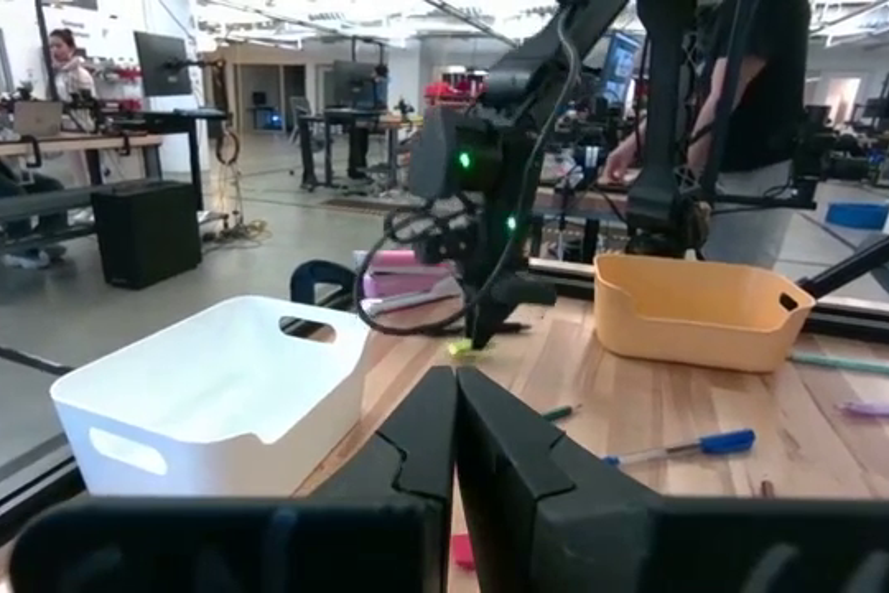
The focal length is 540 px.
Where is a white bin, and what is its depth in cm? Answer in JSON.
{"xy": [209, 412], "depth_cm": 44.1}
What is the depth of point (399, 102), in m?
4.864
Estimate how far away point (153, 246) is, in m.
3.232
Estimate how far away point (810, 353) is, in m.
0.593
